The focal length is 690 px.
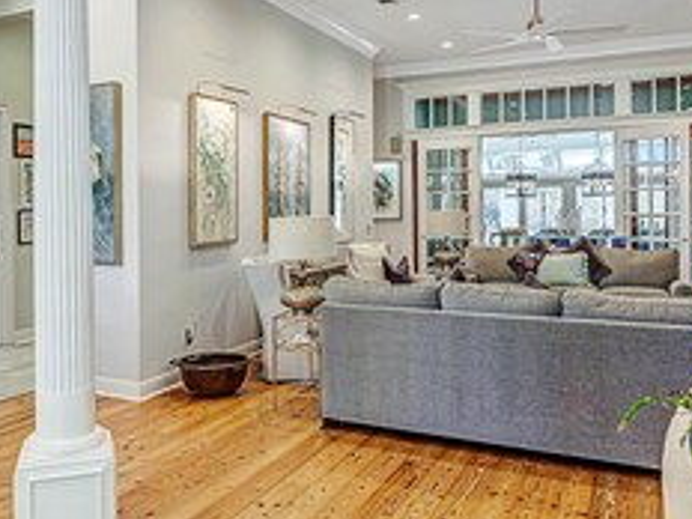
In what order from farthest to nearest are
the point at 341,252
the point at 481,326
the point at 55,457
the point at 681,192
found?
the point at 681,192
the point at 341,252
the point at 481,326
the point at 55,457

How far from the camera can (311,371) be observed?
17.1 feet

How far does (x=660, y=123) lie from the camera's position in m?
7.93

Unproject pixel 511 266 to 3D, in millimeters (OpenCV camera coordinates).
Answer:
(1516, 23, 6659)

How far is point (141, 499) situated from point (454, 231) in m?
6.45

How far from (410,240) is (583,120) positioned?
2.58m

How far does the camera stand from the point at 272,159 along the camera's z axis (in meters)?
5.98

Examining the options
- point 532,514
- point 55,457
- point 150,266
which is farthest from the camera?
point 150,266

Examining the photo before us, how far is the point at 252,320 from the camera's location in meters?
5.85

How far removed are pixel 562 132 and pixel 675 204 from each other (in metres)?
1.47

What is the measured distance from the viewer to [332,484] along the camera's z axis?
3.37 m

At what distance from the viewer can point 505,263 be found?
671 centimetres

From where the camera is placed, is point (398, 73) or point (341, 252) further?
point (398, 73)

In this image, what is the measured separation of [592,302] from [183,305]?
2.82 metres

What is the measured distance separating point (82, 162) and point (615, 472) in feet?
9.51

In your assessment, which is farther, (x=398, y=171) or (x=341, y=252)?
(x=398, y=171)

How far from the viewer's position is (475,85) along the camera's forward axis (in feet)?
28.7

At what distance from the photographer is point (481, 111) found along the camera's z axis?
8.79m

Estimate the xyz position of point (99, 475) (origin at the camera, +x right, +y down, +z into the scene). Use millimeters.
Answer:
(-955, 809, 2677)

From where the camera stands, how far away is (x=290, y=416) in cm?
442

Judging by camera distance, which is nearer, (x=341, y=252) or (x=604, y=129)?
(x=341, y=252)

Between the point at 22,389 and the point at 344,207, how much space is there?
149 inches

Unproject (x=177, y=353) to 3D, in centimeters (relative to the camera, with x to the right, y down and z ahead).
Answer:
(-123, 64, 498)
